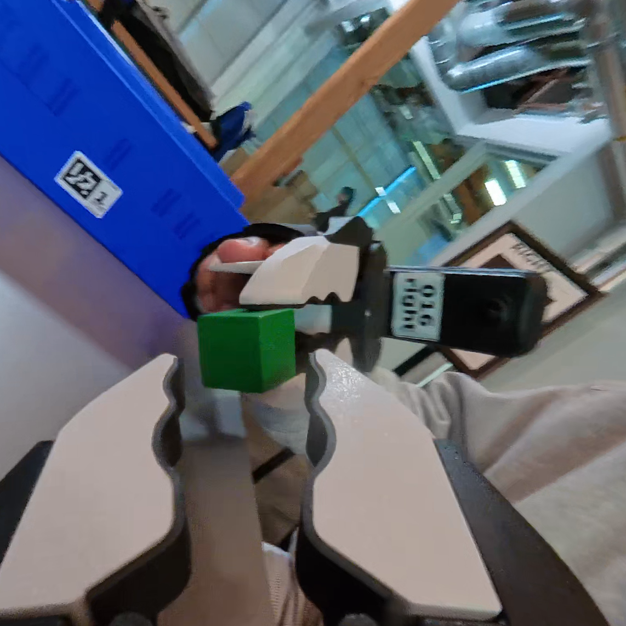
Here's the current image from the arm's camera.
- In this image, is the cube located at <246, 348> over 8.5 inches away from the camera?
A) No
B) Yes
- A
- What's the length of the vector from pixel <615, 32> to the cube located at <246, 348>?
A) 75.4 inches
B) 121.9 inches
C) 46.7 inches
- B
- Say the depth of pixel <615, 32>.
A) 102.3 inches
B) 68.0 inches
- A
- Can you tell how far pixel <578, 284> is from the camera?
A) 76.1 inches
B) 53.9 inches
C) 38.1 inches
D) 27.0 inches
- C
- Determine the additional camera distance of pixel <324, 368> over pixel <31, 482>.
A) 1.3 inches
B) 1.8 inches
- B
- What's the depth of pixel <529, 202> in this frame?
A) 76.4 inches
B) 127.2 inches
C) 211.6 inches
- B
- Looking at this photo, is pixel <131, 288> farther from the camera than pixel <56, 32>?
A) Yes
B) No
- A
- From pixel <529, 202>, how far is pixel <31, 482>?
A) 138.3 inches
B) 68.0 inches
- A
